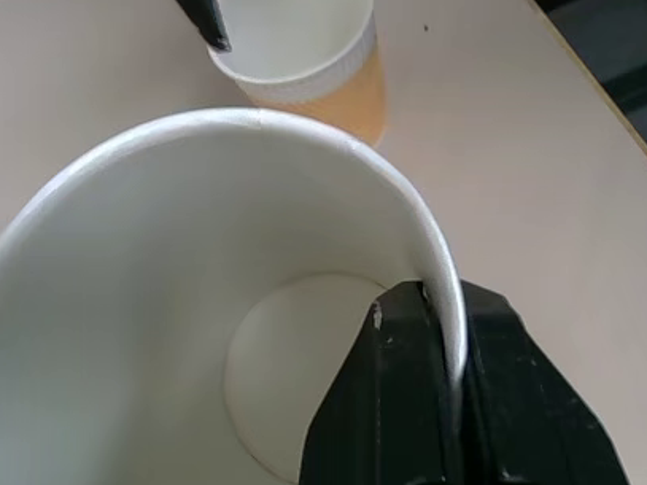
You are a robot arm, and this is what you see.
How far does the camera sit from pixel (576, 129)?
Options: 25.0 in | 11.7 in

11.7 in

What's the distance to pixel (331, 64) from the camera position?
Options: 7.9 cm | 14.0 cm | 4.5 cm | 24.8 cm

24.8 cm

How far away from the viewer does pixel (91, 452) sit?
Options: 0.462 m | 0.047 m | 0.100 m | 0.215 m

0.100 m

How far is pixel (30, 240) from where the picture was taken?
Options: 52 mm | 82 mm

82 mm

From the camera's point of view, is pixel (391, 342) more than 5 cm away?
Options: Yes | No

Yes

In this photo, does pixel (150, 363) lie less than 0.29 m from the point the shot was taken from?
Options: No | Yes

Yes

